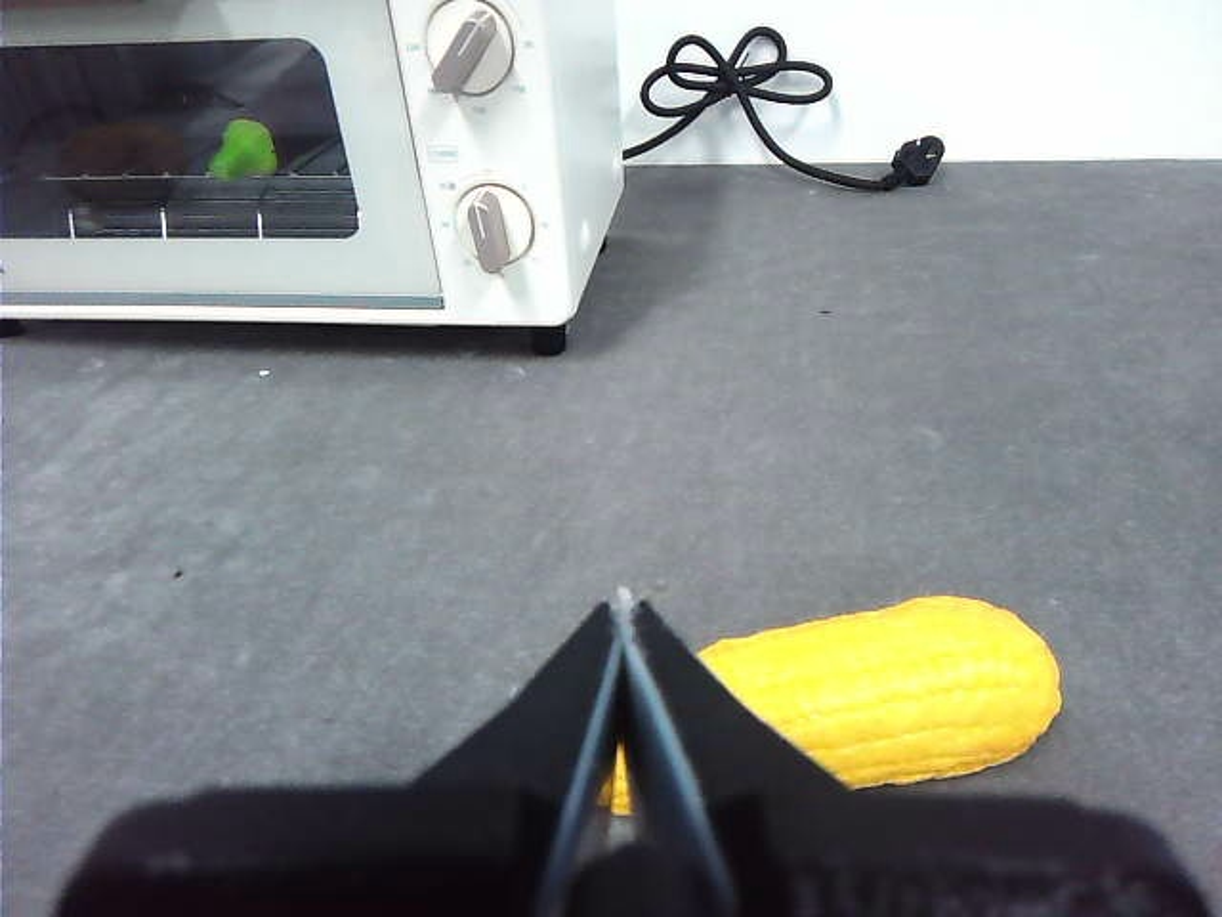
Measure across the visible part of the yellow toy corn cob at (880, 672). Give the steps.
Actual span: about 4.4 cm
Edge pixels: (868, 611), (904, 783)
Span in pixels = sqrt((904 - 868)^2 + (783 - 611)^2) = 176 px
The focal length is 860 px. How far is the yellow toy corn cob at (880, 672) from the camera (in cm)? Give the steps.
Depth = focal length * actual span / span in pixels = 860 * 4.4 / 176 = 21.5 cm
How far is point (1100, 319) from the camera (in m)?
0.465
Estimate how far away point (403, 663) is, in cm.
28.2
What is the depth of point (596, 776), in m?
0.099
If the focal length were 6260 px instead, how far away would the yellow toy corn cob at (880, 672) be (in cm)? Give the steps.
Depth = focal length * actual span / span in pixels = 6260 * 4.4 / 176 = 156.5 cm
